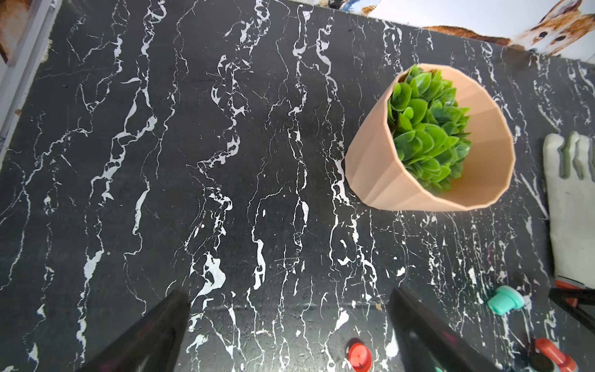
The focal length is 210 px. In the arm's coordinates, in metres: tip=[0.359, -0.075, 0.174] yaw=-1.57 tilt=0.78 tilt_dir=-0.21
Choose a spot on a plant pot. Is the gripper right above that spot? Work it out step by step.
Plant pot: pixel (429, 138)
Going straight down, the gripper lands at: (264, 267)
Error right in the picture ~ 0.127 m
Error up in the picture ~ 0.104 m
Picture right, in the arm's axes = (cos(yaw), sin(yaw)) = (cos(-1.57), sin(-1.57)) = (0.001, -1.000)
Picture up, in the arm's axes = (-sin(yaw), cos(yaw)) = (1.000, 0.001)
Move = error right * picture right + error up * picture up = 0.127 * (0.001, -1.000) + 0.104 * (1.000, 0.001) = (0.104, -0.127) m
Target = tip + move = (0.359, -0.075) + (0.104, -0.127) = (0.463, -0.202) m
Distance to move = sqrt(0.104**2 + (-0.127)**2) = 0.164 m
Lined up (within 0.02 m)? 0.164 >= 0.02, so no
